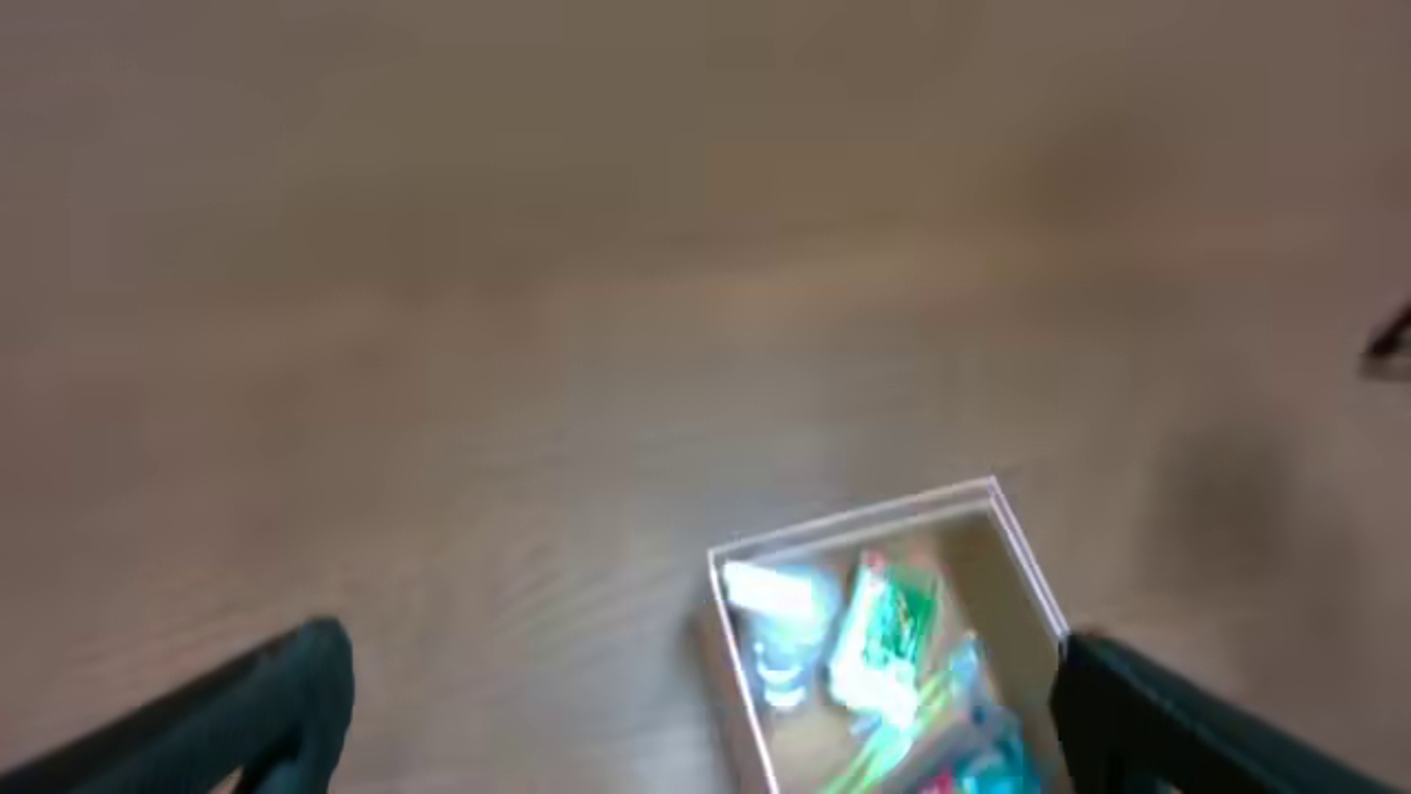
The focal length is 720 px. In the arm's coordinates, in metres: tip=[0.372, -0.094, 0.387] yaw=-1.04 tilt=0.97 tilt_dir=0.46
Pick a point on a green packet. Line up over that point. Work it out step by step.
Green packet: pixel (889, 620)
Spot straight below the gripper: (636, 766)
Error right in the image ≈ 0.158 m
Error up in the image ≈ 0.086 m
Image right, in the arm's axes = (cos(yaw), sin(yaw)) = (cos(-1.04), sin(-1.04)) = (0.506, -0.862)
Image up, in the arm's axes = (-sin(yaw), cos(yaw)) = (0.862, 0.506)
Move = error right * image right + error up * image up = 0.158 * (0.506, -0.862) + 0.086 * (0.862, 0.506) = (0.154, -0.093) m
Target = tip + move = (0.372, -0.094) + (0.154, -0.093) = (0.526, -0.187) m
Length of the move = sqrt(0.154^2 + (-0.093)^2) = 0.180 m
Lined up before moving (within 0.02 m)? 0.180 >= 0.02, so no
